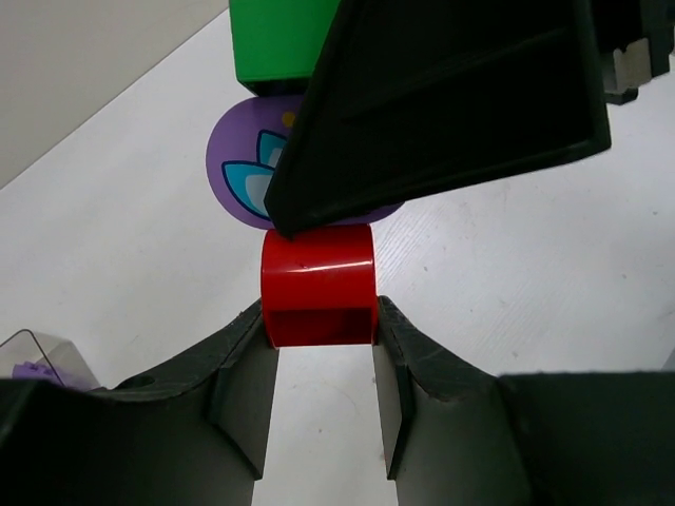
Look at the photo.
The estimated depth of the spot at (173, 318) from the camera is 44 cm.
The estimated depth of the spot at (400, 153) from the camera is 10 cm.
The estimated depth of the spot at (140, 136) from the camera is 52 cm.
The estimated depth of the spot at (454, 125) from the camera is 9 cm.
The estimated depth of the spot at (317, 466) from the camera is 38 cm.
